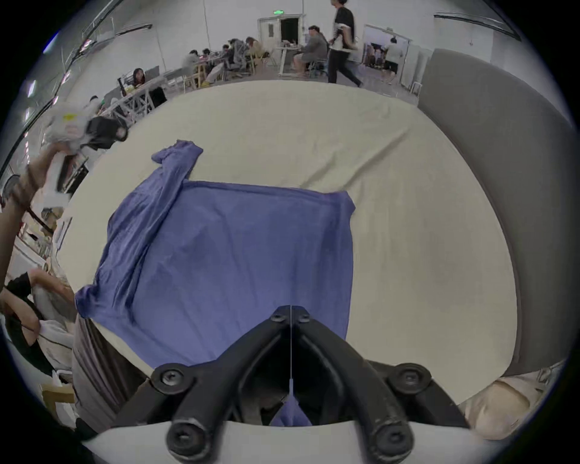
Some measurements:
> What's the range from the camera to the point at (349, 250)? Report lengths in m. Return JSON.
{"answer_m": 0.249}
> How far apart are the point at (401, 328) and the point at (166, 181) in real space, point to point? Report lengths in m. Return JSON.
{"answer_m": 0.517}
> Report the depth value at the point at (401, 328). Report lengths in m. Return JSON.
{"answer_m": 0.186}
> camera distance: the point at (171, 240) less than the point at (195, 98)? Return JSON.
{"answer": true}
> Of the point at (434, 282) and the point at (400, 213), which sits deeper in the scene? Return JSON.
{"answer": "point at (400, 213)"}
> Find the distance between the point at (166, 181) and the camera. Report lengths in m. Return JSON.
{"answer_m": 0.311}
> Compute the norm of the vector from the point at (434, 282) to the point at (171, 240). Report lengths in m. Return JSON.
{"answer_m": 0.462}
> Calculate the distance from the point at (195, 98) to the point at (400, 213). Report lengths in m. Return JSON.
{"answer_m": 1.272}
